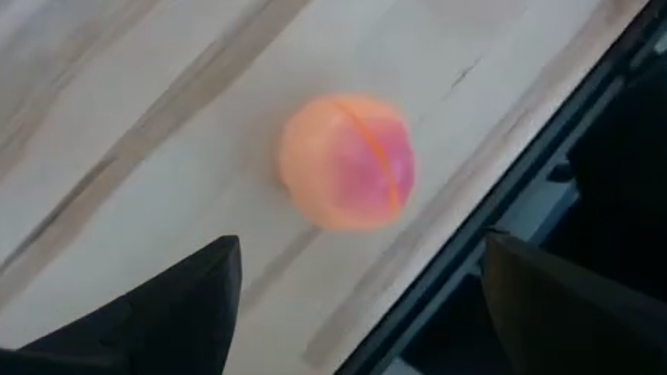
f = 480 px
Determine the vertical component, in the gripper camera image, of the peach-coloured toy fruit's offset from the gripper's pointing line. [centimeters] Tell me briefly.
You need 0.3 cm up.
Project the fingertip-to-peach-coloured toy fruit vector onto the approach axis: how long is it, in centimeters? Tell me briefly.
About 6.8 cm, forward only.
